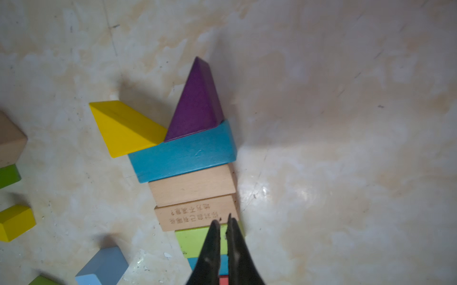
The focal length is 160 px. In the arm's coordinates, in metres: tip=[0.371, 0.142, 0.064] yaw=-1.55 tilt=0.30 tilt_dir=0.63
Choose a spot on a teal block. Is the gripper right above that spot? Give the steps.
Teal block: pixel (205, 149)
Where the gripper would land: (232, 194)
Offset right in the image ≈ -0.021 m
Offset up in the image ≈ 0.034 m
Image right, in the arm's axes = (cos(yaw), sin(yaw)) = (cos(-1.55), sin(-1.55)) = (0.021, -1.000)
Image up, in the arm's axes = (-sin(yaw), cos(yaw)) = (1.000, 0.021)
Move = offset right × image right + offset up × image up = -0.021 × (0.021, -1.000) + 0.034 × (1.000, 0.021) = (0.034, 0.022) m
New position = tip + move = (0.371, 0.142) + (0.034, 0.022) = (0.405, 0.164) m
Length of the move = √(0.034² + 0.022²) = 0.040 m
Lined up (within 0.02 m)? 0.040 ≥ 0.02, so no
